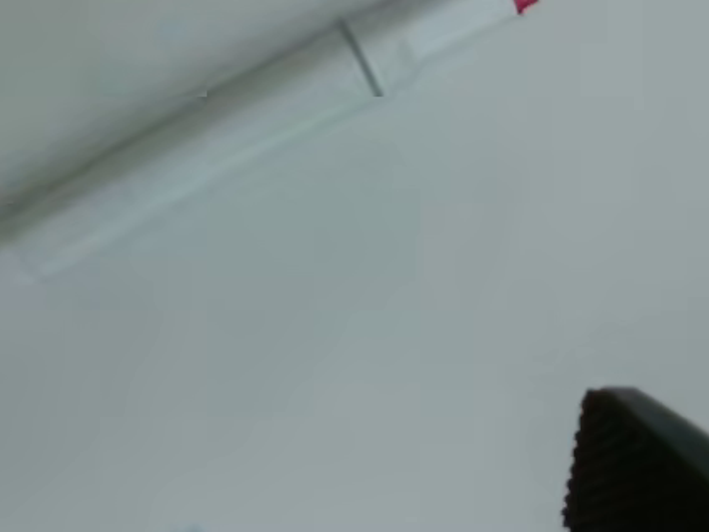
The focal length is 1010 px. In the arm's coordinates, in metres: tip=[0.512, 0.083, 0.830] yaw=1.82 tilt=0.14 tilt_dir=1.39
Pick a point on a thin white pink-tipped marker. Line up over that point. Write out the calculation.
Thin white pink-tipped marker: at (204, 144)
Where the gripper would land: (163, 92)
Offset right in the image ≈ 0.009 m
Offset up in the image ≈ -0.013 m
Image right, in the arm's axes = (cos(yaw), sin(yaw)) = (cos(1.82), sin(1.82)) = (-0.247, 0.969)
Image up, in the arm's axes = (-sin(yaw), cos(yaw)) = (-0.969, -0.247)
Move = offset right × image right + offset up × image up = 0.009 × (-0.247, 0.969) + (-0.013) × (-0.969, -0.247) = (0.010, 0.012) m
New position = tip + move = (0.512, 0.083) + (0.010, 0.012) = (0.522, 0.095) m
Length of the move = √(0.010² + 0.012²) = 0.016 m
Lined up to begin with (within 0.02 m)? 0.016 < 0.02, so yes
